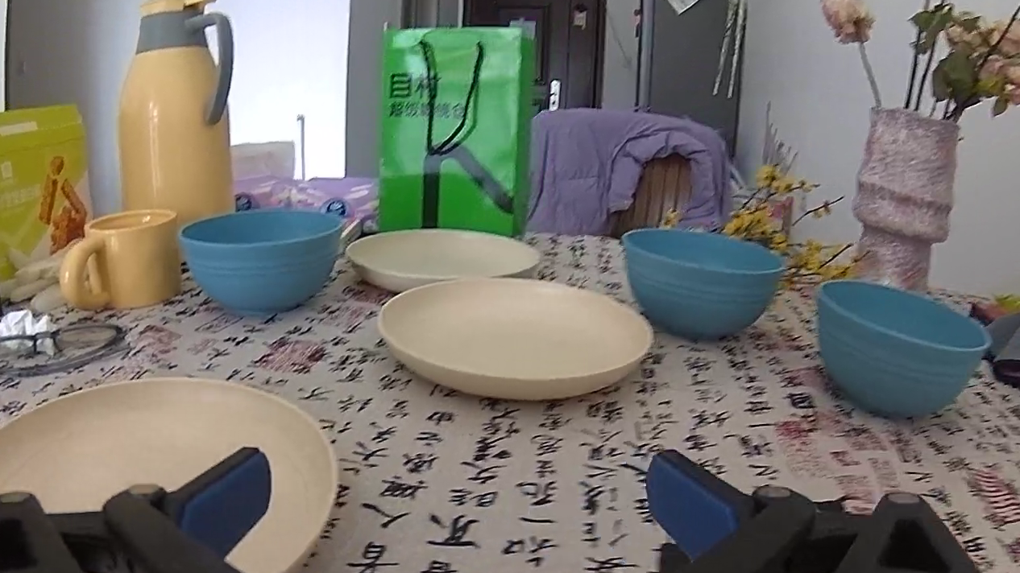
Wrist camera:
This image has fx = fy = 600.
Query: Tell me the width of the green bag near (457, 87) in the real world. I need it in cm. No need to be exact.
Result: My estimate is 17 cm.
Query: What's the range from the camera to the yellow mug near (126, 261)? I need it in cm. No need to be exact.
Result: I'd say 48 cm.
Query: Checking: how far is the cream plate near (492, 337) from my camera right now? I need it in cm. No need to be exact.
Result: Depth: 47 cm.
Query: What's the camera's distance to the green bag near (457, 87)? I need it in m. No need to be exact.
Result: It's 0.66 m away.
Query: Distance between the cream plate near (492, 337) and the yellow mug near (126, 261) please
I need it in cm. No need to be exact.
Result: Estimated: 33 cm.
